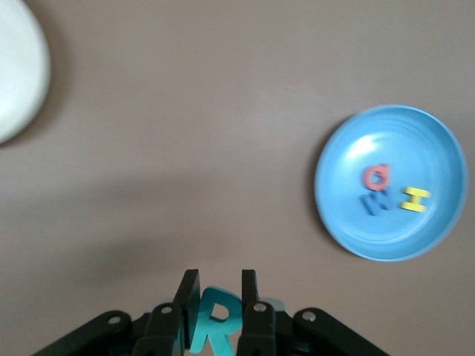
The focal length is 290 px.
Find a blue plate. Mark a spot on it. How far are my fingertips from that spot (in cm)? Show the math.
Where the fingertips would meet: pixel (220, 283), depth ≈ 16.4 cm
Blue plate: pixel (390, 182), depth ≈ 37.8 cm
Forward = object depth - fingertip depth = 37.8 - 16.4 = 21.4 cm
Right of the fingertips ≈ 21.0 cm
Down from the fingertips ≈ -5.6 cm
Distance = √(forward² + right² + down²) = √(21.4² + 21.0² + (-5.6)²) = 30.5 cm
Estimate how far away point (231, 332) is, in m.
0.149
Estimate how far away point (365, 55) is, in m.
0.369
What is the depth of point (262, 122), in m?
0.363
